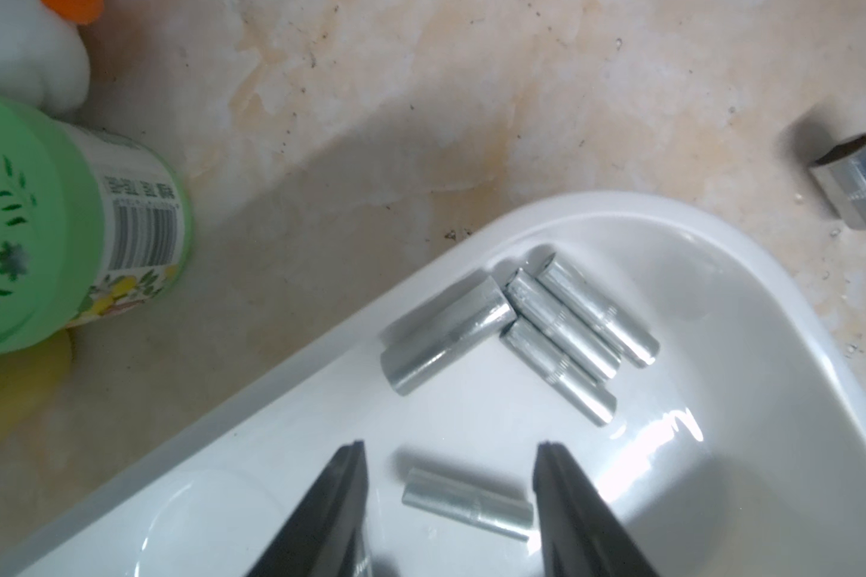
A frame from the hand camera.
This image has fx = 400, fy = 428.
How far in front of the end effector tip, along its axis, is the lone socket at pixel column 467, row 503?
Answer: 28 millimetres.
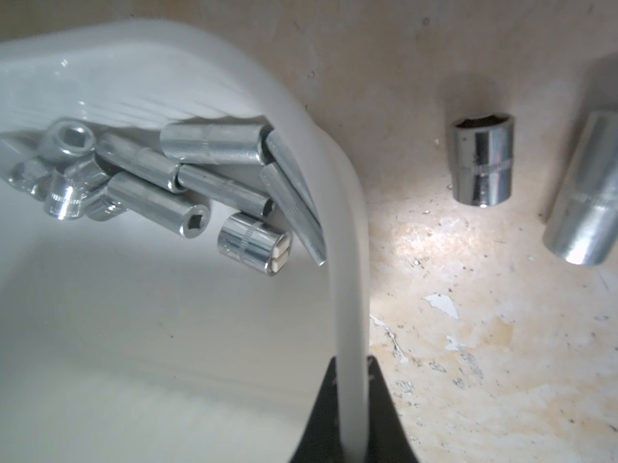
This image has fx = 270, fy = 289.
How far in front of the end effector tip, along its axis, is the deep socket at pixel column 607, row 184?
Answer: 16 millimetres.
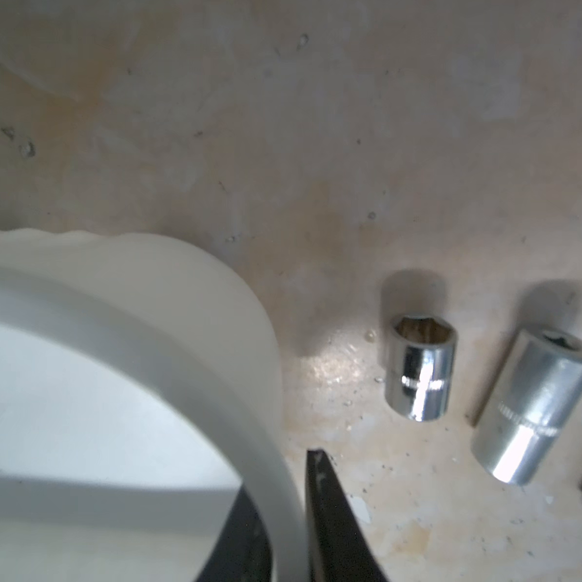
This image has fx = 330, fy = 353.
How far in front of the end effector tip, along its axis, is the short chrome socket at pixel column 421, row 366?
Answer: 12 millimetres.
